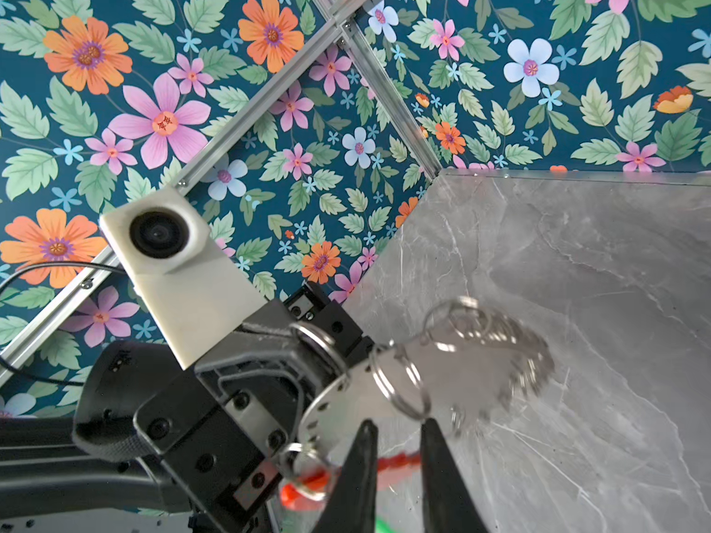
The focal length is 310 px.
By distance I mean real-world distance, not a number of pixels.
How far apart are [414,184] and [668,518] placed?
749 millimetres

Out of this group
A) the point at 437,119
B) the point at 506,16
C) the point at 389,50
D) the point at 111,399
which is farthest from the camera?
the point at 437,119

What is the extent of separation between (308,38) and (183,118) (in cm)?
28.9

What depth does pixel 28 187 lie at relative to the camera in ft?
1.759

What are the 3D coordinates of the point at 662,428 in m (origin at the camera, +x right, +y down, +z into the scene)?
(0.292, 0.146, 0.264)

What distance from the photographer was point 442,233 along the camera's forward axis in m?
0.642

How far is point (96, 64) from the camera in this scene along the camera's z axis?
53.2 centimetres

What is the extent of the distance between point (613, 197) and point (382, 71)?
0.532m

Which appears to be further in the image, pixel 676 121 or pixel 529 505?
pixel 676 121

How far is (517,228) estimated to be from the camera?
1.685 ft

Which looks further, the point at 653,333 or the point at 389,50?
the point at 389,50

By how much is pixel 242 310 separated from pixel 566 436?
35.3 centimetres

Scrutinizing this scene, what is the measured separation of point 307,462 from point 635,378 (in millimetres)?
383

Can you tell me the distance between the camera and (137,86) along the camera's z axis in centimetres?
55.7

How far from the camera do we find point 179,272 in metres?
0.163

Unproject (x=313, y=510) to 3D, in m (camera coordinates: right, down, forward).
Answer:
(-0.055, 0.321, 0.460)

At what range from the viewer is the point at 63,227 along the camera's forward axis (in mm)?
564

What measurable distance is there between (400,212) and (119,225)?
0.750 m

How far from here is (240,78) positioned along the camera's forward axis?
0.614m

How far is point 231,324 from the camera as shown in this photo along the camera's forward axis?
0.542 feet

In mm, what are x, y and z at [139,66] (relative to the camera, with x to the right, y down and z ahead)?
(-349, -308, 552)

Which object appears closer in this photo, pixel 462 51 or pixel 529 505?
pixel 529 505

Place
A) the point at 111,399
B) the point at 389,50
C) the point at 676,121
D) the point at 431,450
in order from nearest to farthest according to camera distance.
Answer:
1. the point at 431,450
2. the point at 111,399
3. the point at 676,121
4. the point at 389,50
